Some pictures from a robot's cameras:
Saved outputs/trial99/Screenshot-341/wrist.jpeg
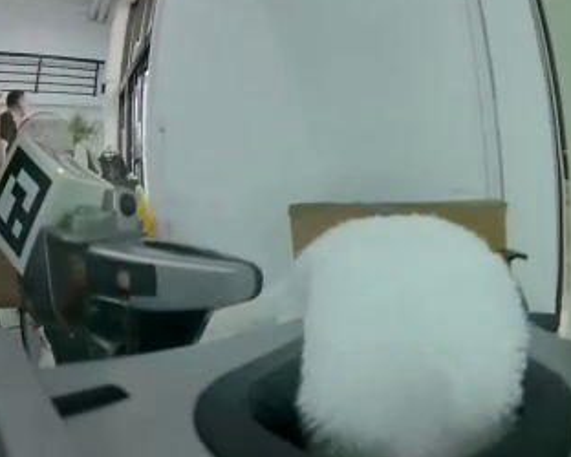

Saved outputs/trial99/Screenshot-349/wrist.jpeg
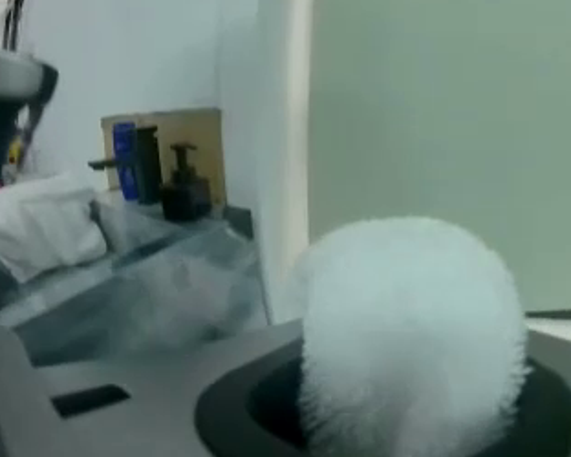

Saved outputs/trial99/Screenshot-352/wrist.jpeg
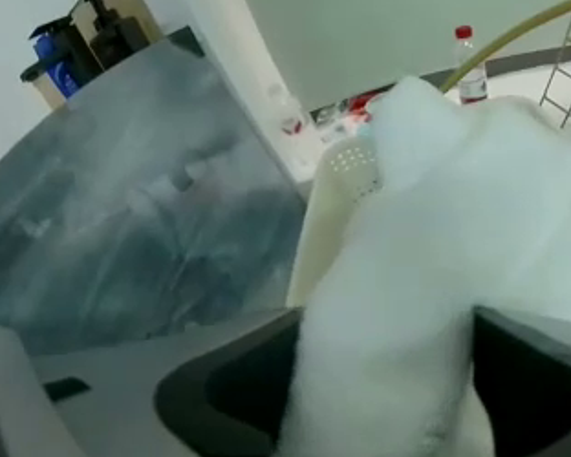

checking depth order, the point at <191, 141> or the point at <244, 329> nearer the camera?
the point at <244, 329>
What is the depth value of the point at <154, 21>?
46.3 cm
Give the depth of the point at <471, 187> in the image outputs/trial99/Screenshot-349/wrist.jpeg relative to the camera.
51.8 cm
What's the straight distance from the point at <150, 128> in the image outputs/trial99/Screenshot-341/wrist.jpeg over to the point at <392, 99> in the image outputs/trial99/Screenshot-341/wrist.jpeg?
206.1 cm
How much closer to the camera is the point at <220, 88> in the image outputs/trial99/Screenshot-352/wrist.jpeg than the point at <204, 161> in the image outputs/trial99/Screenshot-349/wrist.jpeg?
10.2 cm
